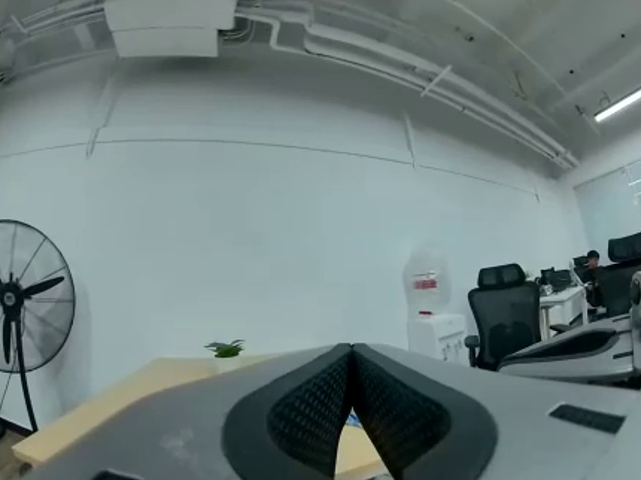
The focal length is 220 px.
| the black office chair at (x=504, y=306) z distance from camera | 53 inches |
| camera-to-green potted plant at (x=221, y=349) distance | 31 inches |
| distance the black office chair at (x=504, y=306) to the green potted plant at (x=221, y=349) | 67 inches |
